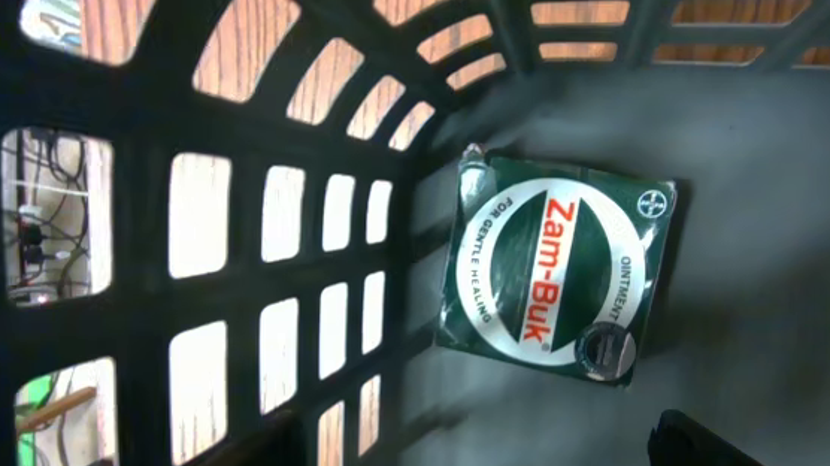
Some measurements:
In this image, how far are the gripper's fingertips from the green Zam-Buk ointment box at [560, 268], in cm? About 6.3 cm.
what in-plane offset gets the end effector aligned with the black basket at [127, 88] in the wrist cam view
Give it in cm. 4.6 cm to the left / 6.5 cm up.
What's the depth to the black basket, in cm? About 6.5 cm.
